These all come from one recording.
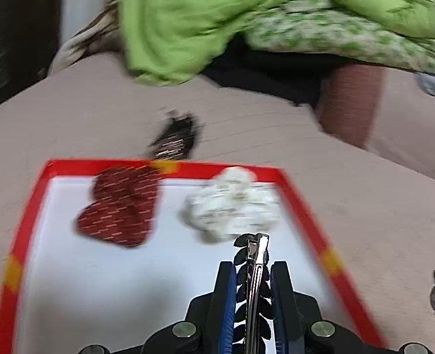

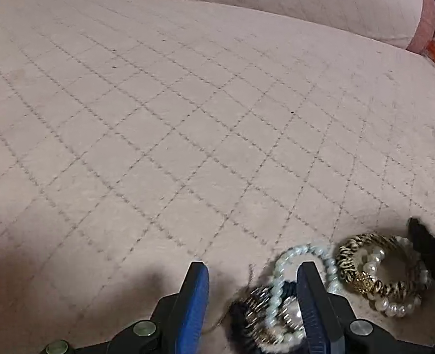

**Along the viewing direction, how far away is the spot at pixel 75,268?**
144 mm

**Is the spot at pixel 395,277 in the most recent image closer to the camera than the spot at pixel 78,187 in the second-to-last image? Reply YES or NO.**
YES

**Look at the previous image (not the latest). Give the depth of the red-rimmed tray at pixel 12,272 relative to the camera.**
175 mm

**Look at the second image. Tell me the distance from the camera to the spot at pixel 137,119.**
220 mm

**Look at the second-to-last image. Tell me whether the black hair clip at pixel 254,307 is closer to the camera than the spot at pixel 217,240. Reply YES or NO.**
YES

